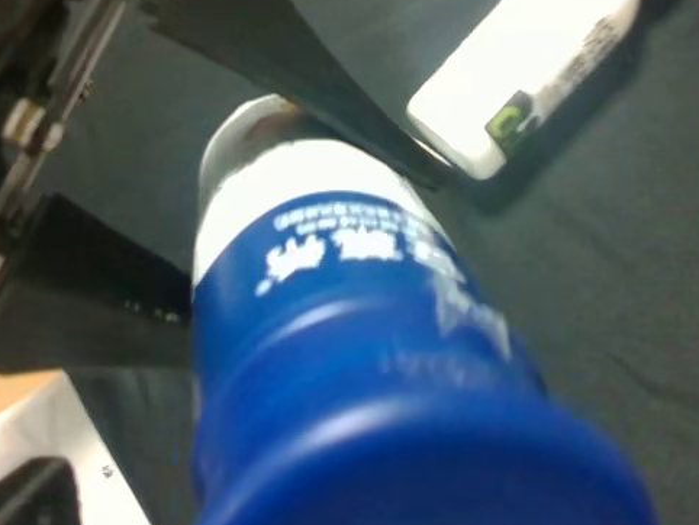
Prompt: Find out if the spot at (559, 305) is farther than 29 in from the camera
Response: no

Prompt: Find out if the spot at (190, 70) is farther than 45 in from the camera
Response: no

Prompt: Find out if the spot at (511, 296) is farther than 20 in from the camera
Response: no

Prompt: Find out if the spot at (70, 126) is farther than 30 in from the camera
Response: no

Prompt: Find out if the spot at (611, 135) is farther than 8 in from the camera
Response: yes

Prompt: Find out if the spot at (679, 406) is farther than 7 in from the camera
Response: yes

